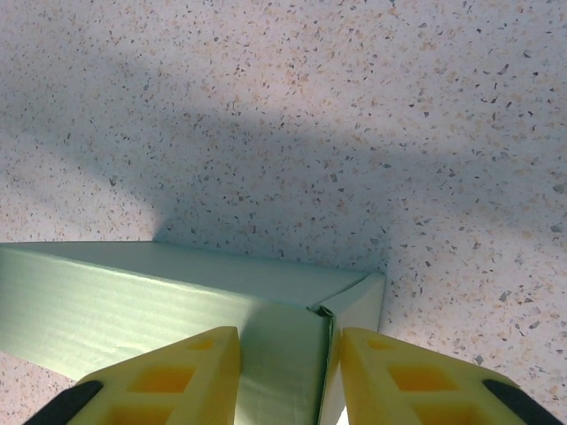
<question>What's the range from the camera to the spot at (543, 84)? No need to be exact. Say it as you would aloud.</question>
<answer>Fifteen centimetres</answer>
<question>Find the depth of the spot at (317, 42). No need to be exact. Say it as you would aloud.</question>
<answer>Nineteen centimetres</answer>
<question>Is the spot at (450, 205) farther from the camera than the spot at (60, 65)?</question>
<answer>No</answer>
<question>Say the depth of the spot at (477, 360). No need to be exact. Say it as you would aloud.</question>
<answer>Sixteen centimetres</answer>
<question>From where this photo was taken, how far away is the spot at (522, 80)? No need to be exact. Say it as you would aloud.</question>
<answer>Sixteen centimetres</answer>
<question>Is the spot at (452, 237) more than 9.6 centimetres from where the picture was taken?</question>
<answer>Yes</answer>
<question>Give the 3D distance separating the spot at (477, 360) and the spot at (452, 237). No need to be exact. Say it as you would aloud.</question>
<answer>Six centimetres</answer>
